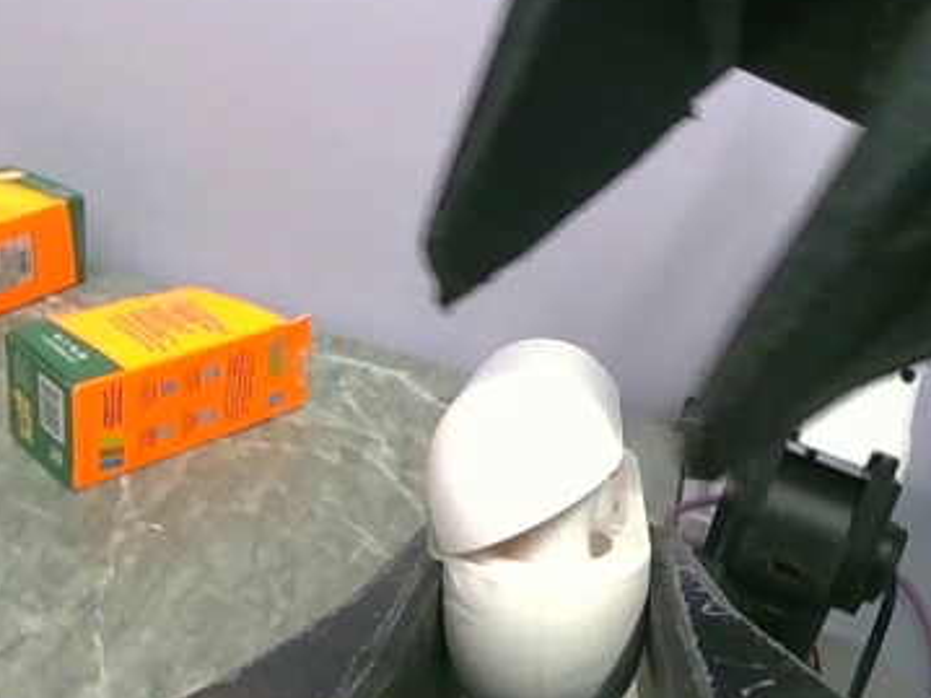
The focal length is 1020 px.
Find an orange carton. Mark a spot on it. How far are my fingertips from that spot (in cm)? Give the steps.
Where the fingertips would meet: pixel (557, 545), depth: about 14.9 cm
Orange carton: pixel (120, 385), depth: about 54.2 cm
Ahead = object depth - fingertip depth = 54.2 - 14.9 = 39.3 cm
Right of the fingertips: about -25.0 cm
Down from the fingertips: about -3.9 cm
Straight-line distance = sqrt(ahead^2 + right^2 + down^2) = sqrt(39.3^2 + (-25.0)^2 + (-3.9)^2) = 46.7 cm
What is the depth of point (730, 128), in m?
0.706
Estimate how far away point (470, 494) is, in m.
0.114
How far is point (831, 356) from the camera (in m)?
0.136
